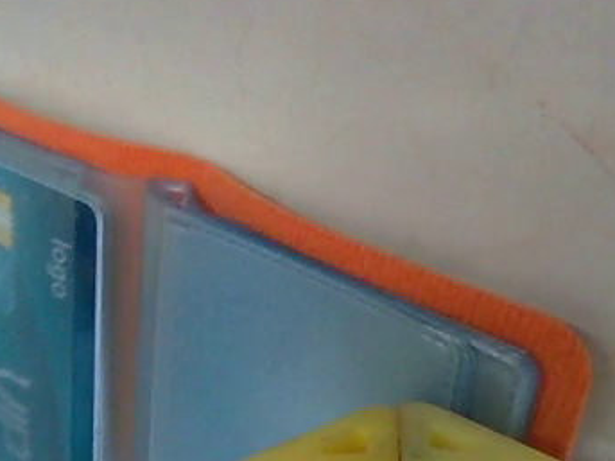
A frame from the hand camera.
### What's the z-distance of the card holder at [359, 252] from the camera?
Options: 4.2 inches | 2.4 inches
4.2 inches

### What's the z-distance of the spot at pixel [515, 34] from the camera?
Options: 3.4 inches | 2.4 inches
3.4 inches

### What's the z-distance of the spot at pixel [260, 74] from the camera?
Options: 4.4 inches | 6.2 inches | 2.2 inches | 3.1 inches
4.4 inches

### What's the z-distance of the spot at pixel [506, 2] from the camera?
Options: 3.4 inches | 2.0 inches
3.4 inches

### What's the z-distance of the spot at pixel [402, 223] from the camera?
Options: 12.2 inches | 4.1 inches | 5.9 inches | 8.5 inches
4.1 inches

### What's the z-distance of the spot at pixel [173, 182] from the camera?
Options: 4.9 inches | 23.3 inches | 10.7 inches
4.9 inches

